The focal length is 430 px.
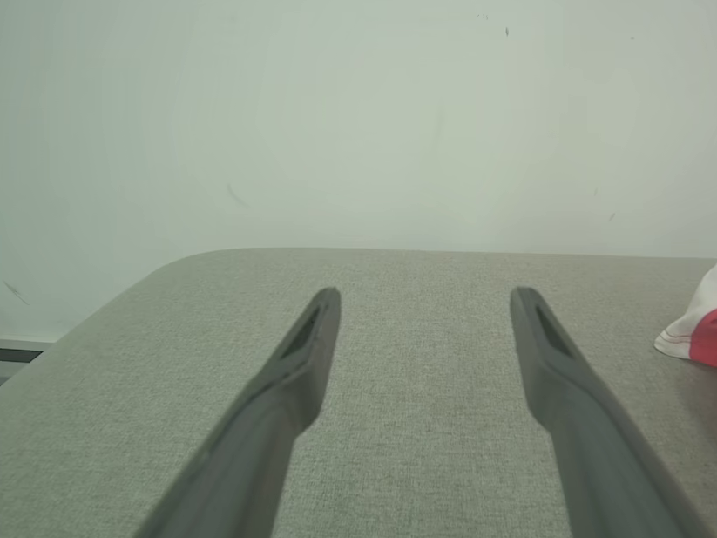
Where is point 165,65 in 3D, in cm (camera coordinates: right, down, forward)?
(-26.9, -28.5, 63.9)

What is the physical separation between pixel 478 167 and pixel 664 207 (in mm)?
289

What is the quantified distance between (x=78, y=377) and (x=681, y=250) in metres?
0.768

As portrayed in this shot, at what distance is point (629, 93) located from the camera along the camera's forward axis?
1.742ft

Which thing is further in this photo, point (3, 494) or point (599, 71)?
point (599, 71)

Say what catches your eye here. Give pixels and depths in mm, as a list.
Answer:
- white wall (386, 88): 591 mm

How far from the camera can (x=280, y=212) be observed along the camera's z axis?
68.9 centimetres

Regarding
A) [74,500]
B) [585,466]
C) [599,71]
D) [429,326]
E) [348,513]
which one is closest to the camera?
[585,466]

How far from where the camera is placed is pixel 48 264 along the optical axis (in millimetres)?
808

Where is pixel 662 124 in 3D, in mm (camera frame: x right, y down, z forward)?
(422, -205, 536)

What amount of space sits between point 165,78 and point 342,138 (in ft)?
0.864

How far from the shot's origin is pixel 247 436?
0.231 ft

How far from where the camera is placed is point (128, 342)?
37.4 cm

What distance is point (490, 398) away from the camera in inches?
10.11

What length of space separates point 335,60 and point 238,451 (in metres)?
0.609

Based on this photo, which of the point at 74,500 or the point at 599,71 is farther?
the point at 599,71

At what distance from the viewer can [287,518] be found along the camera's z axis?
0.210 meters

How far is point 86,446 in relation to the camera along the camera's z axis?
268 millimetres
